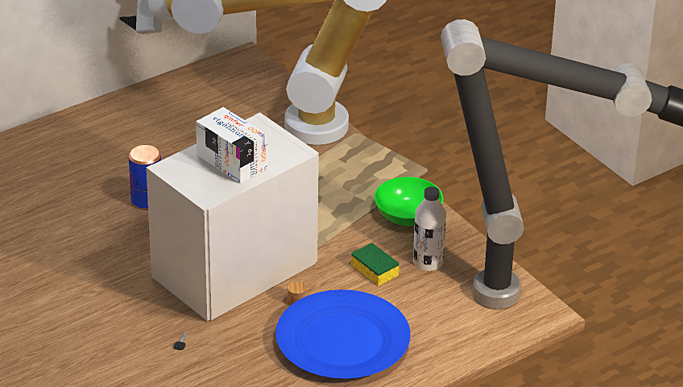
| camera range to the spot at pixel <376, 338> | 4.12 m |
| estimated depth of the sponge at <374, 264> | 4.25 m |
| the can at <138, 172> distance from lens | 4.37 m |
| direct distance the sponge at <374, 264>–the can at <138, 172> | 0.53 m |
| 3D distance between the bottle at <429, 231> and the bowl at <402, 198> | 0.24 m |
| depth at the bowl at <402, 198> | 4.46 m |
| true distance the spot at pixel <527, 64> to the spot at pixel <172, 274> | 0.82 m |
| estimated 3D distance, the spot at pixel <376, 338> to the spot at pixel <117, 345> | 0.50 m |
